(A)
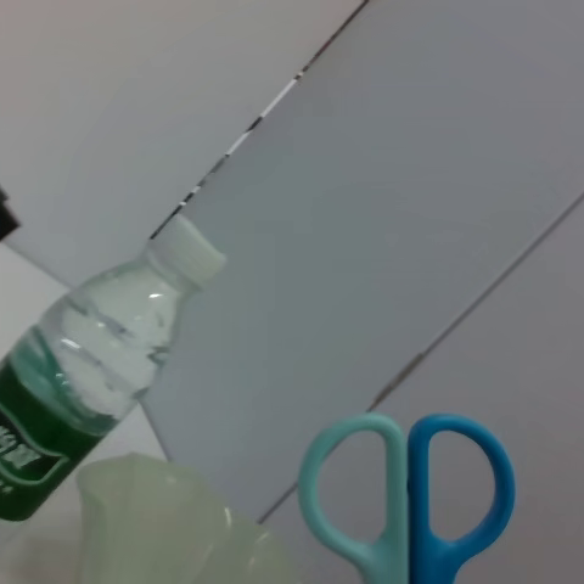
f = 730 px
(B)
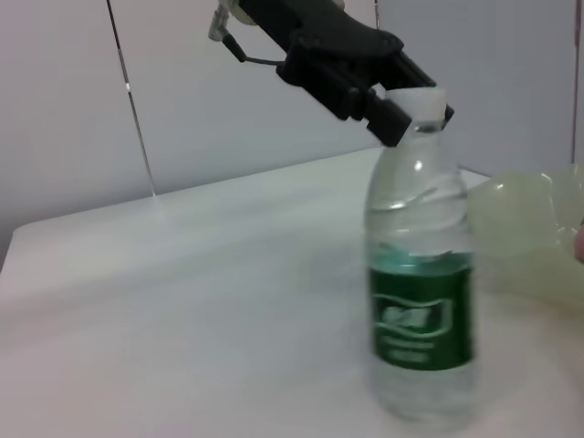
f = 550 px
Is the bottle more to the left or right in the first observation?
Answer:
Left
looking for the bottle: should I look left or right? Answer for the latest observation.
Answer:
Right
